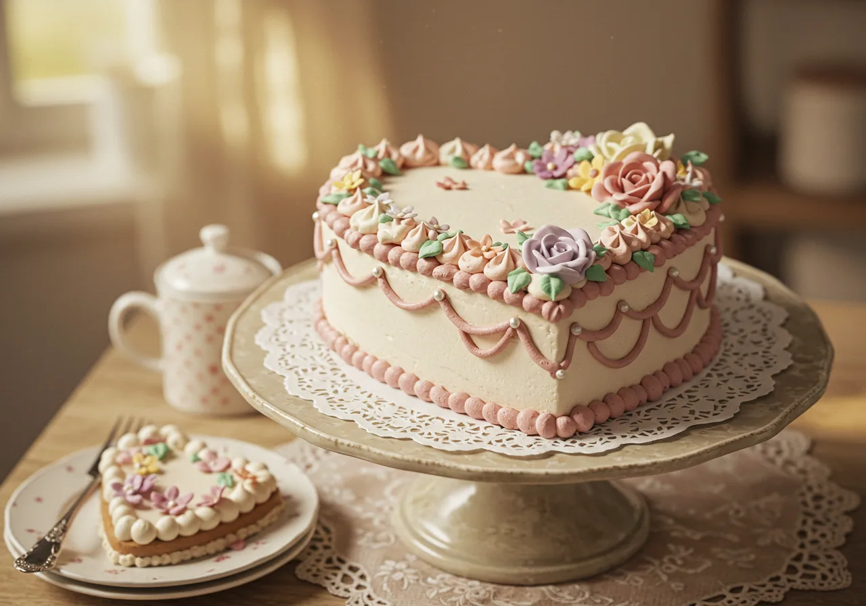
Q: What is the Euclidean distance between the cake stand near 534,489 and the ceramic sugar bowl near 197,320? Reply in plain English.
A: The 3D distance between the cake stand near 534,489 and the ceramic sugar bowl near 197,320 comes to 9.8 in.
Q: What is the Euclidean distance between the silver fork near 58,531 and the white plate near 86,524? Reply in plain English.
A: The 3D distance between the silver fork near 58,531 and the white plate near 86,524 comes to 0.9 in.
Q: What is the Euclidean distance between the white paper doily near 467,433 and the heart-shaped cake near 521,272? Reply in plain English.
A: The 3D distance between the white paper doily near 467,433 and the heart-shaped cake near 521,272 comes to 3.2 in.
